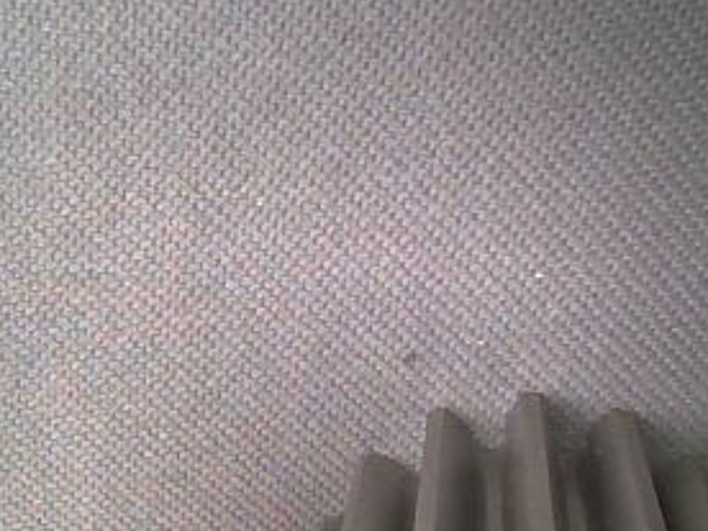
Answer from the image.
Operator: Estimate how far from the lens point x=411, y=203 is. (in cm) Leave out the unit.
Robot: 8.5
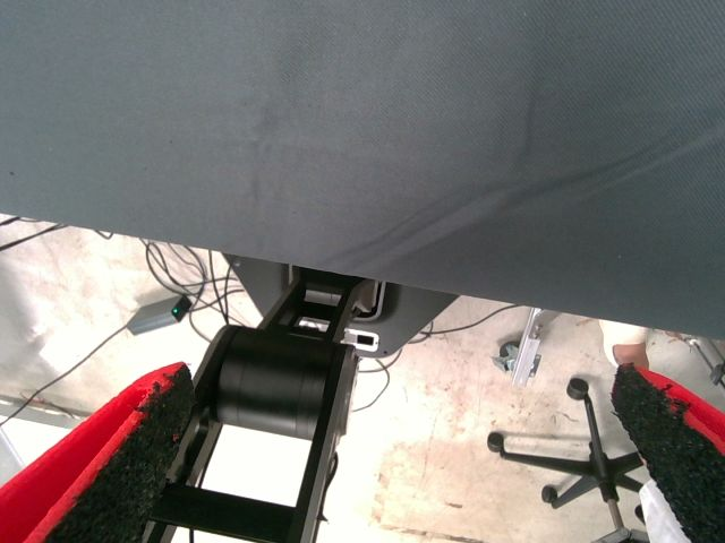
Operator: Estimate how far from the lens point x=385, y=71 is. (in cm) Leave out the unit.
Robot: 17.4
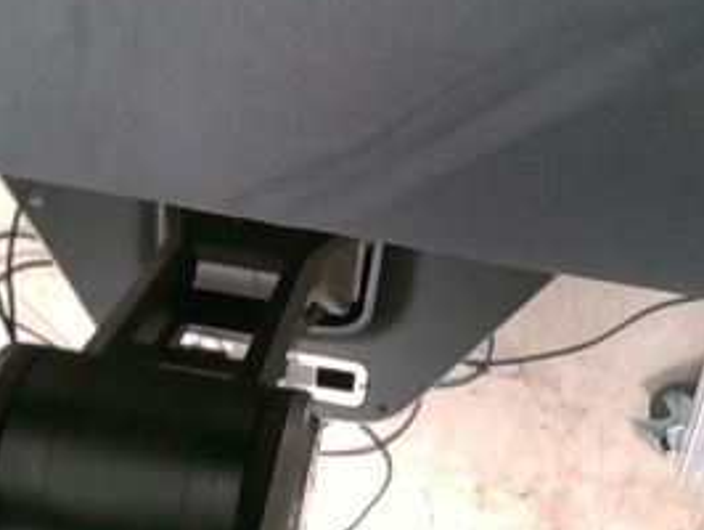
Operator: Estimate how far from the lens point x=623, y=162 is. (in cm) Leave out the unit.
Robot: 21.3
